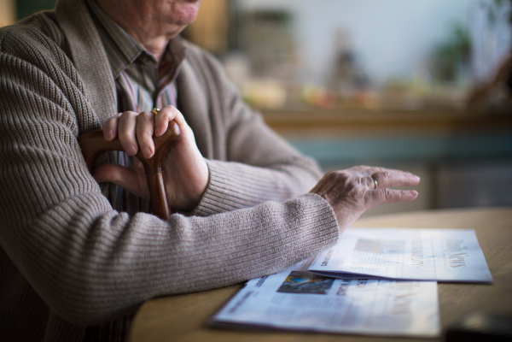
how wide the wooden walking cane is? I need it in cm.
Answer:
13.1cm
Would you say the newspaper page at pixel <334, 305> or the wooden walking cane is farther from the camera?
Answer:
the wooden walking cane
